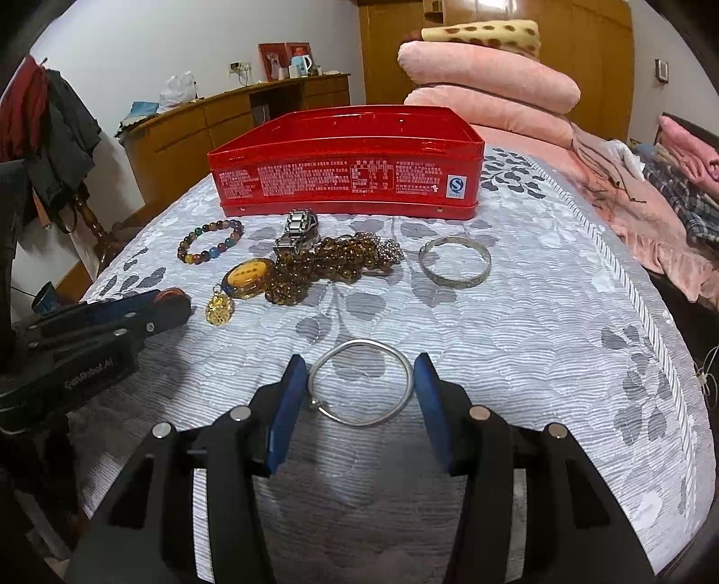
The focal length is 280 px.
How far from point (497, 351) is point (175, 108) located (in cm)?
184.3

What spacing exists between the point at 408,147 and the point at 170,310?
192 mm

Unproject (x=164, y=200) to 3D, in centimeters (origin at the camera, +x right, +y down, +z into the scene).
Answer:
(-113.4, -54.9, 123.6)

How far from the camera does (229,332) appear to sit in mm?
144

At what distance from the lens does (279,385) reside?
0.306ft

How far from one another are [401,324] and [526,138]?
0.92 m

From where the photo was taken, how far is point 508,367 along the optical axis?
0.12m

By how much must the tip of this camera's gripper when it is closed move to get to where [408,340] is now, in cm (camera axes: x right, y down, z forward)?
(2.3, -1.4, 0.6)

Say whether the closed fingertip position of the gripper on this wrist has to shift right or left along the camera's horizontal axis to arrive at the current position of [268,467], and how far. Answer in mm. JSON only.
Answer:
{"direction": "left", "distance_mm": 26}

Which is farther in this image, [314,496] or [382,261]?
[382,261]

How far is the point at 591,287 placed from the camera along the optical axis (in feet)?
0.49

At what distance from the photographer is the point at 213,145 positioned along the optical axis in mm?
1321

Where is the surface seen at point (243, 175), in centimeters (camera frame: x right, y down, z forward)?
(-10.4, -10.6, 21.4)

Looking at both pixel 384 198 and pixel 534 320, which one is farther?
pixel 384 198

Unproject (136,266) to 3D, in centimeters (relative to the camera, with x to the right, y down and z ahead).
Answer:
(-21.9, -2.8, 20.4)

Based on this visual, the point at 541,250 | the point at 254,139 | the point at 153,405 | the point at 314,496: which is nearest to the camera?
the point at 314,496

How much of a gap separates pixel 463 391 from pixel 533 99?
39.53 inches

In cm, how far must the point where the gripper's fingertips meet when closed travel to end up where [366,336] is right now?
1.8

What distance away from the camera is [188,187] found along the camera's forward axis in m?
1.29

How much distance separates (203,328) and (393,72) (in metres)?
4.14

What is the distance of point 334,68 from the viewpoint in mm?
2529

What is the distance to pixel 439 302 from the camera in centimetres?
15.2

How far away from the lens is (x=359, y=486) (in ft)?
0.28

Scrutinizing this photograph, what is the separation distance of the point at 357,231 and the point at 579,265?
7.11 inches

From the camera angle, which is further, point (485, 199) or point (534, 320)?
point (485, 199)

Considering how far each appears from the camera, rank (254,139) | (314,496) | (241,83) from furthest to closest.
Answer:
(241,83) → (254,139) → (314,496)

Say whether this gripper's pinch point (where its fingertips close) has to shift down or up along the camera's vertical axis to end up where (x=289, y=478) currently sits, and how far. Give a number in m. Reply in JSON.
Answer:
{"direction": "down", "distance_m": 0.036}
